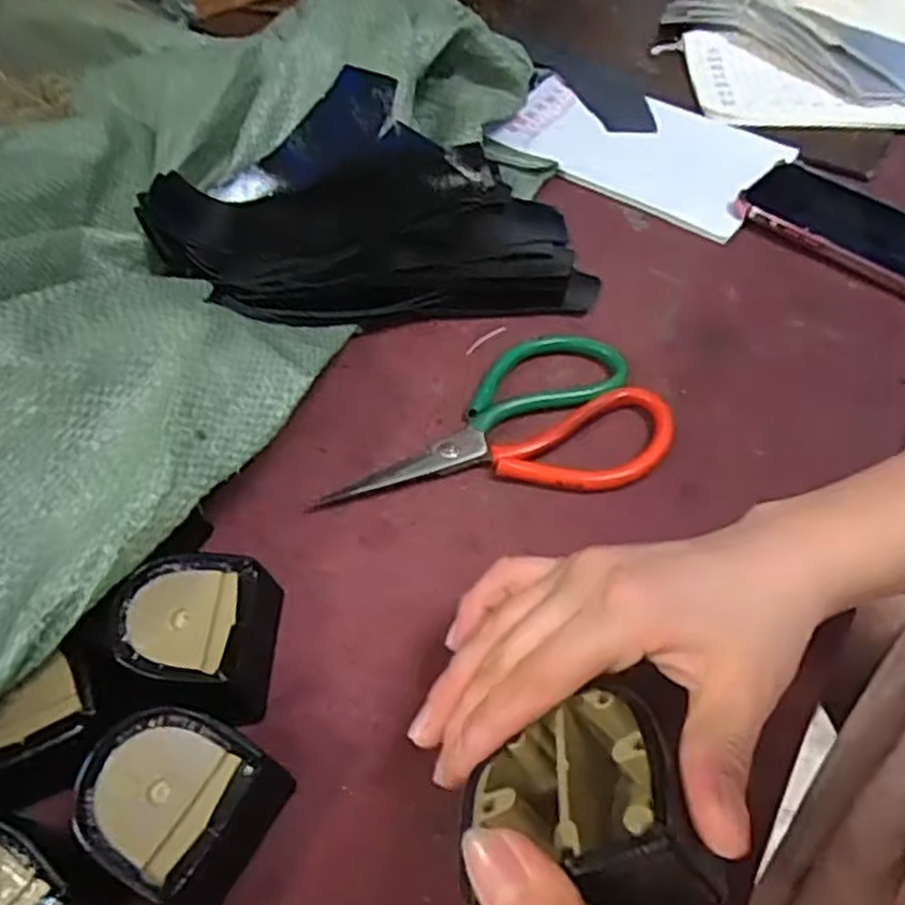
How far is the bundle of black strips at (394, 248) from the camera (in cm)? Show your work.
Edge pixels: (153, 248), (566, 224)
Actual span ≈ 26.2 cm
Span in pixels = √((566 - 153)² + (248 - 224)²) = 414 px
Focal length ≈ 770 px
Distance from the camera = focal length × actual span / span in pixels = 770 × 26.2 / 414 = 48.7 cm
